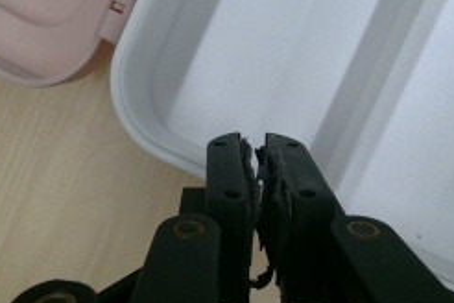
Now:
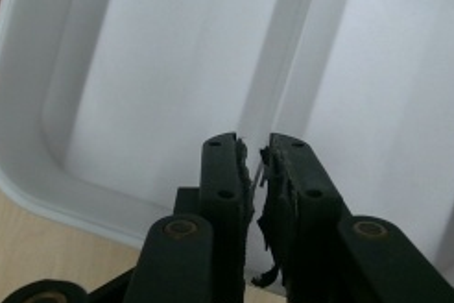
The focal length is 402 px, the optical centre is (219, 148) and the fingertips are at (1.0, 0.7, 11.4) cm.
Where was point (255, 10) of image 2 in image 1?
[359, 6]
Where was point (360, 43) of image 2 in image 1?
[451, 46]
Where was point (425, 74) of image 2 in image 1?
out of view
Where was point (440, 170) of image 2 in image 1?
out of view
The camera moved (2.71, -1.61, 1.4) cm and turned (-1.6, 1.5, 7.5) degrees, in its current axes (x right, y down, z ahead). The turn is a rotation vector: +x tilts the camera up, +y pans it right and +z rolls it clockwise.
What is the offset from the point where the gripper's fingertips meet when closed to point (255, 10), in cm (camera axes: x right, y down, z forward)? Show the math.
In image 1: (359, 6)
Lens distortion: small
Corrected for the turn = (359, 6) rotated by (1.6, -1.5, -7.5) degrees = (328, -22)
Parallax in x = 328 − 255 = 73 px
Pixels from centre = 328 − 219 = 109 px
Depth = (focal length × move right − pixels from centre × move ahead) / parallax = (402 × 2.71 − 109 × 1.4) / 73 = (1089.42 − 152.6) / 73 = 936.82 / 73 = 12.8 cm
Right of the camera = (x − centre x) × depth / focal length = (255 − 219) × 12.8 / 402 = 1.1 cm
Down from the camera = (y − centre y) × depth / focal length = (10 − 148) × 12.8 / 402 = -4.4 cm
From the fingertips = (right, down, depth) − fingertips = (1.1, -4.4, 12.8) − (1.0, 0.7, 11.4) = (0.1, -5.1, 1.4) cm
Would the fingertips close on that exact spot? no
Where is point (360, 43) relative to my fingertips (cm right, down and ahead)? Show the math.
In image 1: (451, 46)
Lens distortion: small
Corrected for the turn = (451, 46) rotated by (1.6, -1.5, -7.5) degrees = (423, 7)
Parallax in x = 423 − 360 = 63 px
Pixels from centre = 423 − 219 = 204 px
Depth = (focal length × move right − pixels from centre × move ahead) / parallax = (402 × 2.71 − 204 × 1.4) / 63 = (1089.42 − 285.6) / 63 = 803.82 / 63 = 12.8 cm
Right of the camera = (x − centre x) × depth / focal length = (360 − 219) × 12.8 / 402 = 4.5 cm
Down from the camera = (y − centre y) × depth / focal length = (43 − 148) × 12.8 / 402 = -3.3 cm
From the fingertips = (right, down, depth) − fingertips = (4.5, -3.3, 12.8) − (1.0, 0.7, 11.4) = (3.5, -4.0, 1.4) cm
Would the fingertips close on that exact spot? no
